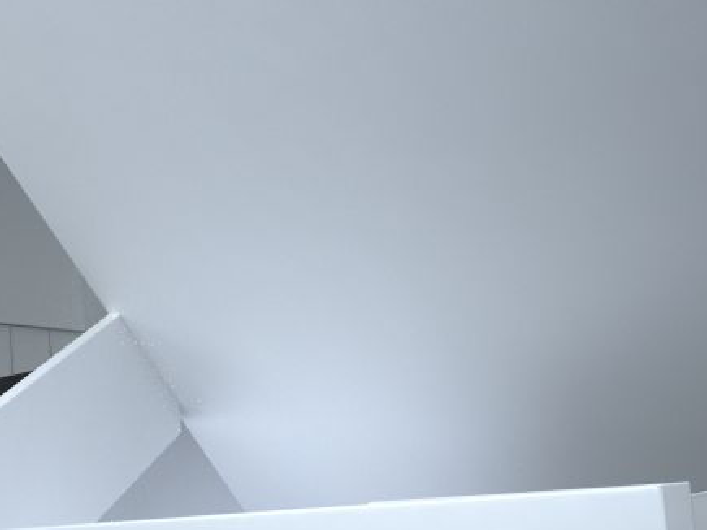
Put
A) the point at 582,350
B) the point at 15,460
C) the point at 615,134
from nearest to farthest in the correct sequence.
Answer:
the point at 615,134 → the point at 582,350 → the point at 15,460

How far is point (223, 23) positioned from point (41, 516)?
259 inches

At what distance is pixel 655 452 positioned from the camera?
13933 millimetres

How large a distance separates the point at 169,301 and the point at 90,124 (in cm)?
316

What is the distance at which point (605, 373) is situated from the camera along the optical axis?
1328 cm

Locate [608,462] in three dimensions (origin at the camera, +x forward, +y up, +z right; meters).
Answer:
(14.58, -1.98, 2.53)

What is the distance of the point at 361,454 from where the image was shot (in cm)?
1778

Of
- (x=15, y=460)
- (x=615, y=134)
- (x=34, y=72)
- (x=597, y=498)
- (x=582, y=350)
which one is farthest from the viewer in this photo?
(x=15, y=460)

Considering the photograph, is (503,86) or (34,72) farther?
(34,72)

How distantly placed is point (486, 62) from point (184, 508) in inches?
630

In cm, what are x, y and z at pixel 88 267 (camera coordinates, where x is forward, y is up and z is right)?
(1771, -3, -329)

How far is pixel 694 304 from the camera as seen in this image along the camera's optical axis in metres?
11.8

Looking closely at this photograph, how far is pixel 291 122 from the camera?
12.7 m

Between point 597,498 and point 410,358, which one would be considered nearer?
point 597,498

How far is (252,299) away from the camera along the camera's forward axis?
629 inches

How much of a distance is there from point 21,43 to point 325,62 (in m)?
3.90

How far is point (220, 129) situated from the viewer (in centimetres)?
1345

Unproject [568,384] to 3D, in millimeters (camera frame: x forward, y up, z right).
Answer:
(13792, -1133, 2013)

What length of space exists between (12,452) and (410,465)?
4.77 m

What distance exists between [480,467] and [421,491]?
1631 millimetres

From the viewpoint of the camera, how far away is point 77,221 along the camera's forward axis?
1682 cm

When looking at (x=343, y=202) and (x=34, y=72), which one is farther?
(x=34, y=72)

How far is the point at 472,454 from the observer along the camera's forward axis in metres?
16.1
